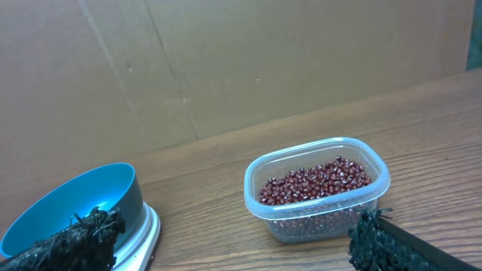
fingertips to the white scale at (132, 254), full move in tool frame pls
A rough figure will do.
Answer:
left by 0.14 metres; down by 0.20 metres; forward by 0.15 metres
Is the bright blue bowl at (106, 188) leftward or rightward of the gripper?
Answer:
left
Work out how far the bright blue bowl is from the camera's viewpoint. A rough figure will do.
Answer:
~0.41 metres
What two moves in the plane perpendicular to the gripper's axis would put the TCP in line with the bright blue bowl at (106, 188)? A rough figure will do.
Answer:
left by 0.22 metres; down by 0.18 metres
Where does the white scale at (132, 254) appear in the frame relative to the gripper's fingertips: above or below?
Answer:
below
